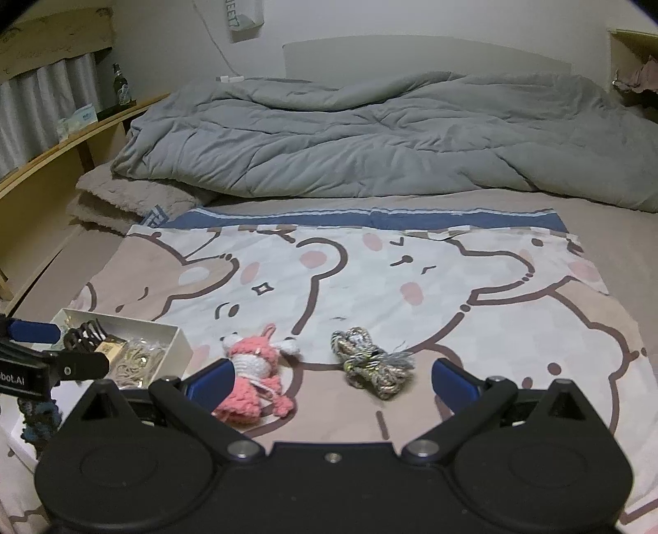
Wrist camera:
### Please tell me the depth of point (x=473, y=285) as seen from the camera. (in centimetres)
40.6 centimetres.

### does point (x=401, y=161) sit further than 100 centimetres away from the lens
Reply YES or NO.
NO.

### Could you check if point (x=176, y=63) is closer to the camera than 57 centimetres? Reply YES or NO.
NO.

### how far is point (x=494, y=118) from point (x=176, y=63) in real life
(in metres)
1.262 metres.

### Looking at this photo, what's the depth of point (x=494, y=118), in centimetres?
65.6 centimetres.

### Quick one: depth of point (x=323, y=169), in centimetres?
67.3 centimetres.

